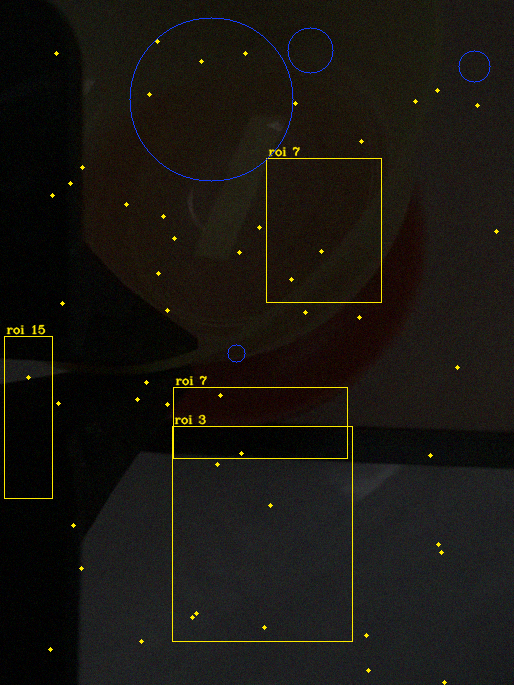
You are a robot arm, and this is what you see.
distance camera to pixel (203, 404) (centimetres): 15.7
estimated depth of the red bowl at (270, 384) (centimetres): 16.2
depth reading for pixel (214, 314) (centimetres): 13.3
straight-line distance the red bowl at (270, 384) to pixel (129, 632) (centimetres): 25.7
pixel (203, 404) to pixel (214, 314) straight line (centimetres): 3.8
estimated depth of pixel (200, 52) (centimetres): 14.1
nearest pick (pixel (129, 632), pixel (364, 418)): pixel (364, 418)
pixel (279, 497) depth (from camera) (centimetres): 32.8
